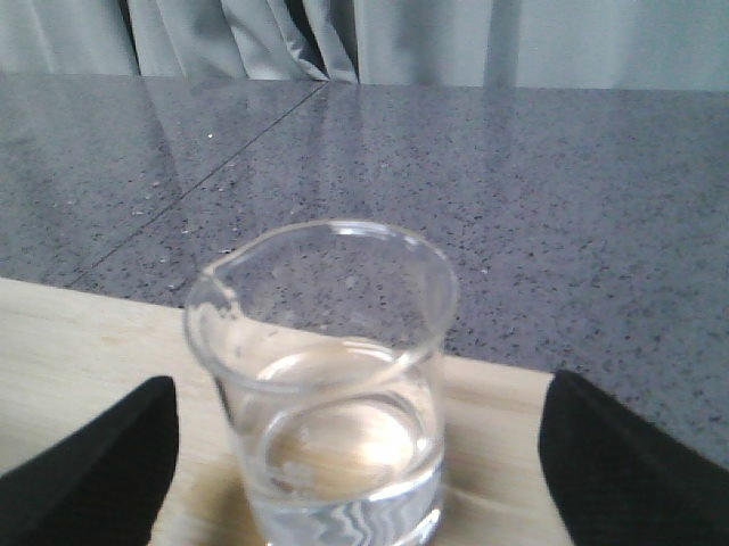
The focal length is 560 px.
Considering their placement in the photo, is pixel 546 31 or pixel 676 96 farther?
pixel 546 31

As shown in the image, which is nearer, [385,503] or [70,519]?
[70,519]

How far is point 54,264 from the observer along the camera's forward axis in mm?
259

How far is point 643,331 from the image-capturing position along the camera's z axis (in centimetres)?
19.6

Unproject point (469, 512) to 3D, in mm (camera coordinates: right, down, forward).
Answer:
(22, 56, 124)

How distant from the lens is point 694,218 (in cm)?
25.7

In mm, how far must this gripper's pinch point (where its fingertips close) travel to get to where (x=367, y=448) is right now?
10

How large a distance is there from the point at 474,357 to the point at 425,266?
0.057 meters

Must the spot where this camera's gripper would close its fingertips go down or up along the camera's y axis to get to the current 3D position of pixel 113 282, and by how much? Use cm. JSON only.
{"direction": "up", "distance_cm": 2.2}

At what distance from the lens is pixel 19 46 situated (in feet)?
1.933

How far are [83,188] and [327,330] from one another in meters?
0.206

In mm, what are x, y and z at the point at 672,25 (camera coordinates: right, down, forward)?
(208, -162, 386)

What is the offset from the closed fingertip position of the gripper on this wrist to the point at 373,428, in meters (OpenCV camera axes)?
(0.000, 0.006, 0.009)

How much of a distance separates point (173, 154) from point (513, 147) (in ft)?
0.710

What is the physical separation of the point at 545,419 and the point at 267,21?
0.437 meters

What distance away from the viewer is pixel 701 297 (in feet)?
0.689

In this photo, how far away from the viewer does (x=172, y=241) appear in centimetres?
27.0

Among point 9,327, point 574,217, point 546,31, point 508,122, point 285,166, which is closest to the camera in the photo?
point 9,327

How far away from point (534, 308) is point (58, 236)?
23.2cm

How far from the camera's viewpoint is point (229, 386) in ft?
0.384

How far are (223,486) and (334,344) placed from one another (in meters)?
0.051

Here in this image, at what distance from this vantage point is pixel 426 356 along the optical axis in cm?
16.1

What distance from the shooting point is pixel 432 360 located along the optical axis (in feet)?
0.541

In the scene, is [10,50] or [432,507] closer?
[432,507]

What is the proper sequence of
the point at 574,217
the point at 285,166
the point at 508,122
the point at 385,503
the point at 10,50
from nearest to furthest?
the point at 385,503 < the point at 574,217 < the point at 285,166 < the point at 508,122 < the point at 10,50

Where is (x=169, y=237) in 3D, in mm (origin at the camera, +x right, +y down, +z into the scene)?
(-98, -12, 274)

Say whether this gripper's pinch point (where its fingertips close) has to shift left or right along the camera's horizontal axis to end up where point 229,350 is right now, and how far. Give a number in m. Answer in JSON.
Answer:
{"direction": "left", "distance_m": 0.036}
